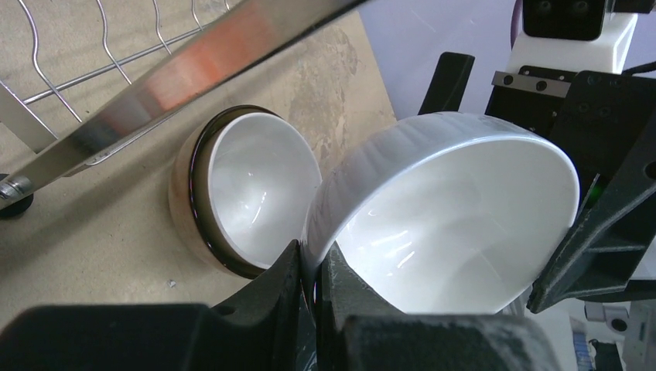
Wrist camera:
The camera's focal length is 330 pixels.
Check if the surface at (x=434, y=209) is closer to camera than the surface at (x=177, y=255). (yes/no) Yes
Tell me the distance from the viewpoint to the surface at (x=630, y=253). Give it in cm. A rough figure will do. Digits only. 16
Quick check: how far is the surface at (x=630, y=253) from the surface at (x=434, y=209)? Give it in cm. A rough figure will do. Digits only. 10
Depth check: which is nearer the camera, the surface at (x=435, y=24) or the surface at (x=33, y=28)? surface at (x=33, y=28)
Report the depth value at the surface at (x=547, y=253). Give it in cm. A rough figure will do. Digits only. 15
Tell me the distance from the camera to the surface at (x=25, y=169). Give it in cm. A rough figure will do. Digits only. 12
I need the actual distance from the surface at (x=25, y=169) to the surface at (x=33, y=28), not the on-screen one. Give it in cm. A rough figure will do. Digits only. 13
